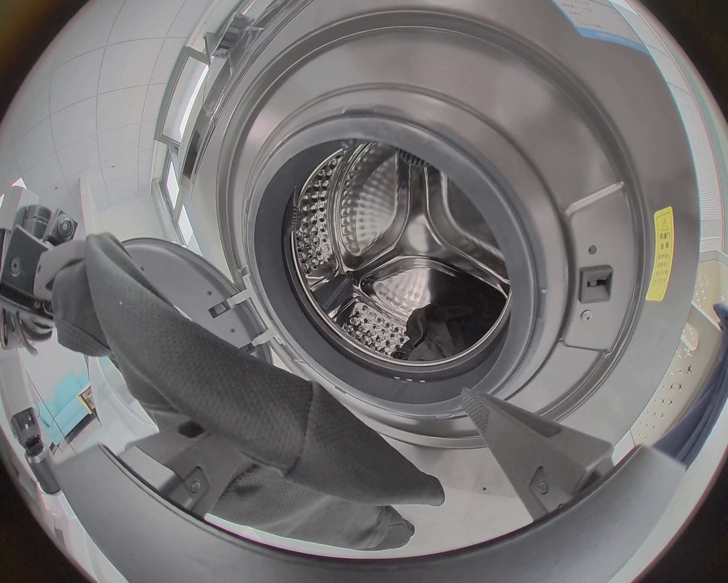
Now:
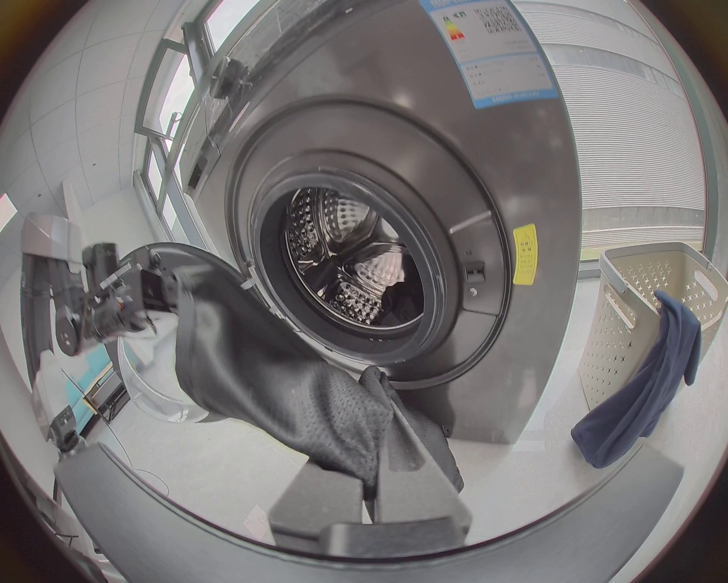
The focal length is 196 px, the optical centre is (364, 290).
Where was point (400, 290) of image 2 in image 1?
[431, 314]
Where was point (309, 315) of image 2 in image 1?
[317, 343]
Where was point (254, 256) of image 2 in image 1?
[248, 259]
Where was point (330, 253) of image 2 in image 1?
[345, 268]
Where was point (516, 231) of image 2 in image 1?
[657, 215]
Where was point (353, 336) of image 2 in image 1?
[371, 372]
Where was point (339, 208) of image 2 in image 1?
[358, 216]
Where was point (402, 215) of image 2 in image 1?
[494, 178]
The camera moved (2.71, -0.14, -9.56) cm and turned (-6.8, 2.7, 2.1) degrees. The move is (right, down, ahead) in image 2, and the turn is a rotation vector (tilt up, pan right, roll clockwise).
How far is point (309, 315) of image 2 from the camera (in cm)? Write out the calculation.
In image 1: (317, 343)
Lens distortion: small
Without the rotation = (317, 343) rotated by (6.8, -2.7, -2.1) degrees = (310, 321)
Parallax in y = 321 - 315 = 6 px, too small to triangulate
Depth: about 40.9 cm
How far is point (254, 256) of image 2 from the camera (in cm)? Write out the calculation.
In image 1: (248, 259)
Lens distortion: too large to triangulate
Depth: about 32.7 cm
